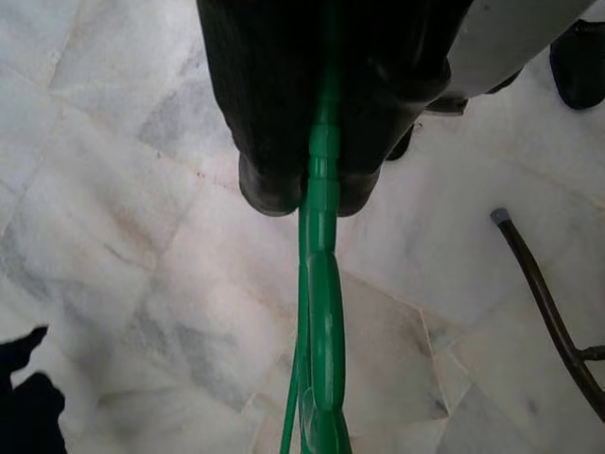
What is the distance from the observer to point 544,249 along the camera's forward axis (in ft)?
2.00

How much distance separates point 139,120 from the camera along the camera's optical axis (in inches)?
25.16

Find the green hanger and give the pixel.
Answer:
(321, 312)

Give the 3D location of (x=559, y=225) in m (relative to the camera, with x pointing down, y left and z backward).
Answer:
(-0.012, -0.417, -0.604)

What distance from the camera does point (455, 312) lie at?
0.64 meters

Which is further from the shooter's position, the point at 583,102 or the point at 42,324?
the point at 42,324

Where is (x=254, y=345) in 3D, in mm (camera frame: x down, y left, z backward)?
(204, 85, -678)

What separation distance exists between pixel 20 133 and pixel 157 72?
0.28 metres

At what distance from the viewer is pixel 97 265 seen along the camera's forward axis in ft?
2.23

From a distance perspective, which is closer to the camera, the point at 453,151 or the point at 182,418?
the point at 453,151

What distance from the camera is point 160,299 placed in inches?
26.79

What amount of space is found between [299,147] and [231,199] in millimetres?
593

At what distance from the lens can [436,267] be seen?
630 mm

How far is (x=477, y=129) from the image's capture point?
59.5 cm

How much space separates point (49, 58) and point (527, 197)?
83.2cm

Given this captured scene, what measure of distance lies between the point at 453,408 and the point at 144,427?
0.58 meters

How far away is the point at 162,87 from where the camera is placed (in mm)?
628
